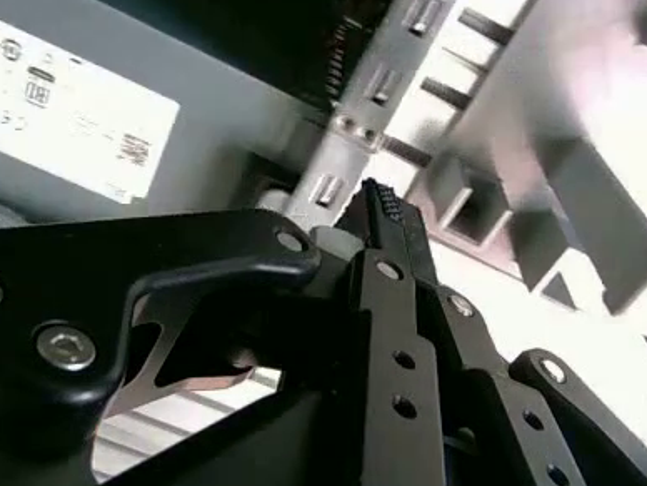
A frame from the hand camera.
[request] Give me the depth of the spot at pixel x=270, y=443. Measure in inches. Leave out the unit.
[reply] 3.1
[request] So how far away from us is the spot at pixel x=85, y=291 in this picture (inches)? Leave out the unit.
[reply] 3.3
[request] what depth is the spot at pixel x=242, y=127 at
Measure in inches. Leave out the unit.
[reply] 8.4
